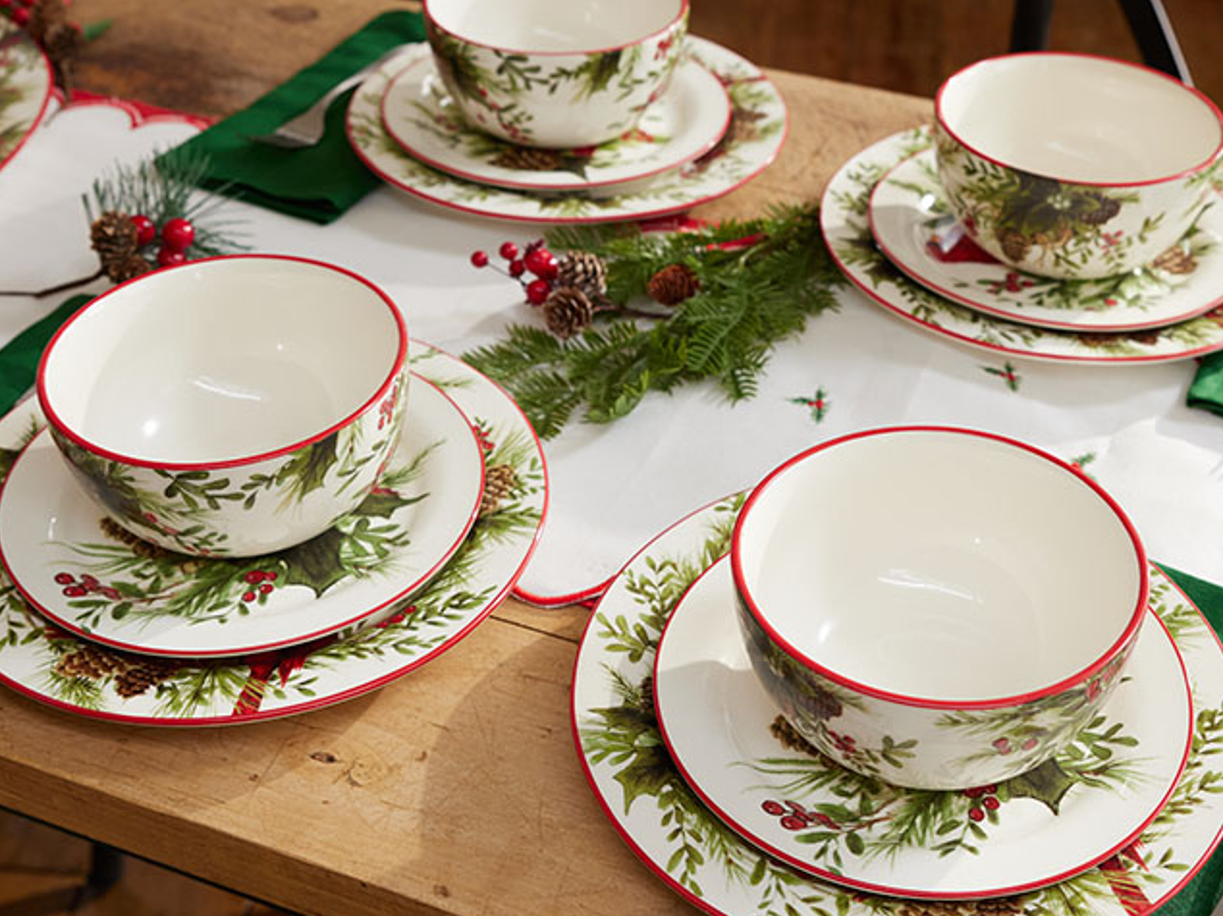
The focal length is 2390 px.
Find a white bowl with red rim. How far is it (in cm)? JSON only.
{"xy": [936, 600], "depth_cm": 104.4}
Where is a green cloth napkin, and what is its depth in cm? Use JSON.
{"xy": [298, 166], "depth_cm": 136.5}
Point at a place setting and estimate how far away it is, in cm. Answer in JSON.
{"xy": [913, 710], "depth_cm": 90.2}
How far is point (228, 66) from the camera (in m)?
1.514
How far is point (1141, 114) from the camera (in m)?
1.318
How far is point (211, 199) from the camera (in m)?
1.357
